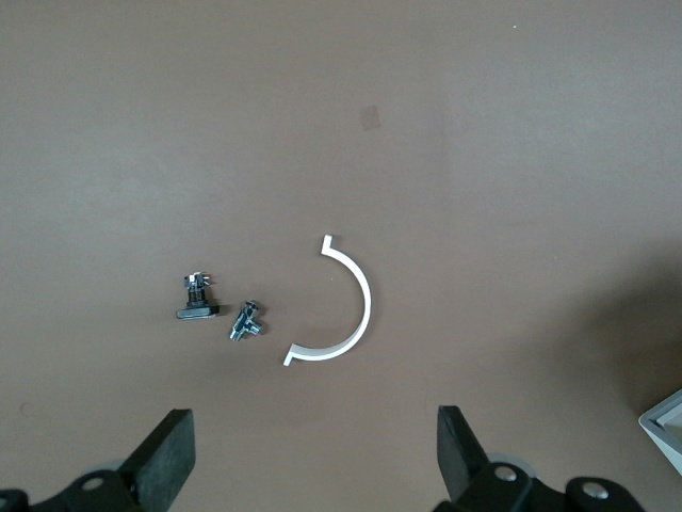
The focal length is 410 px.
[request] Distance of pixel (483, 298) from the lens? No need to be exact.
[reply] 57 cm.
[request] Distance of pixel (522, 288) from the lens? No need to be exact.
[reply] 56 cm.
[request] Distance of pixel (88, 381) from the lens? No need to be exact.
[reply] 62 cm.
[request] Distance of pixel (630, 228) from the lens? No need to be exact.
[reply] 54 cm.
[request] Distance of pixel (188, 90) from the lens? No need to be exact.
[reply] 55 cm.
